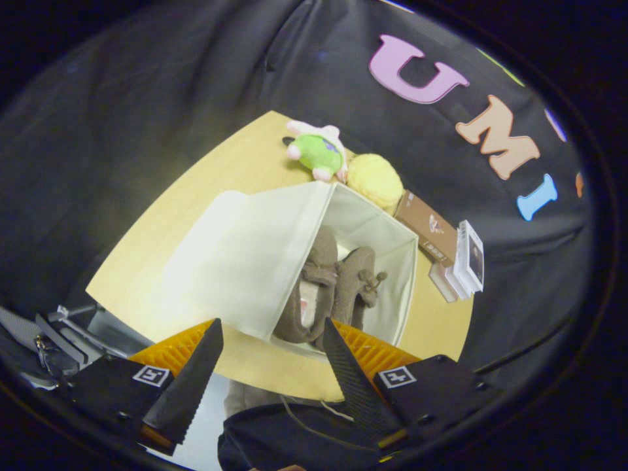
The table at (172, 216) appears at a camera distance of 36.0 centimeters.
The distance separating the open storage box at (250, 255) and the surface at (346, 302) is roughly 16.6 centimeters.
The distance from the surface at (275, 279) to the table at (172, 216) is 28.7 centimeters.
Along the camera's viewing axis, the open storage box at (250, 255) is 28.7 centimeters out.
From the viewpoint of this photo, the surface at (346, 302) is 31.4 centimeters away.
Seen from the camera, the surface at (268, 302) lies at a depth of 21.8 centimeters.
